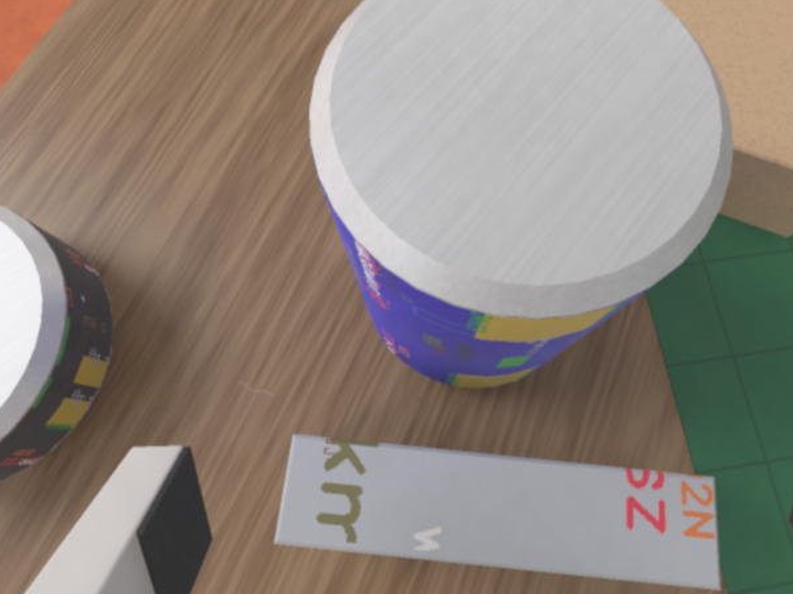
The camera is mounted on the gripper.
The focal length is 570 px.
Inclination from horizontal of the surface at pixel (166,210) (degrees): 0
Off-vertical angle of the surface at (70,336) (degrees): 1
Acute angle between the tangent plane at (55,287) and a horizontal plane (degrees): 46
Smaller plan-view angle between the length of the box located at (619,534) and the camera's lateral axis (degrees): 7
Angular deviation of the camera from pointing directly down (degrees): 15
